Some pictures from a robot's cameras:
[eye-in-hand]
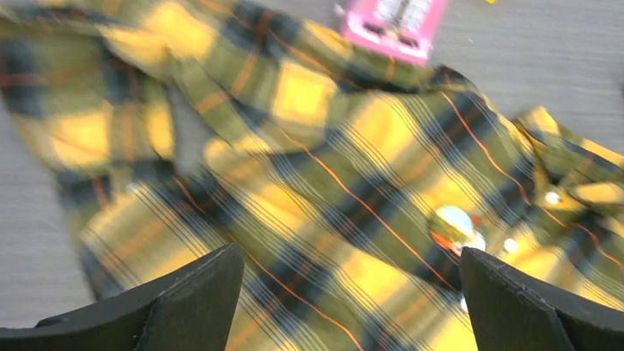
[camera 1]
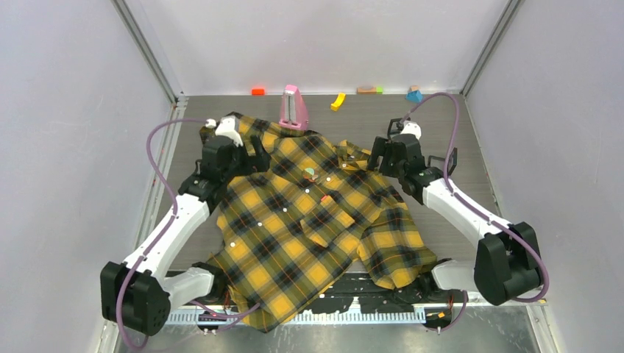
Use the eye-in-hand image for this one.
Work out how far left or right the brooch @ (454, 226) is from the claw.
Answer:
0.101 meters to the right.
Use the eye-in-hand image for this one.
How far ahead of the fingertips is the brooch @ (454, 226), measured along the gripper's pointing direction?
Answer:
0.144 meters.
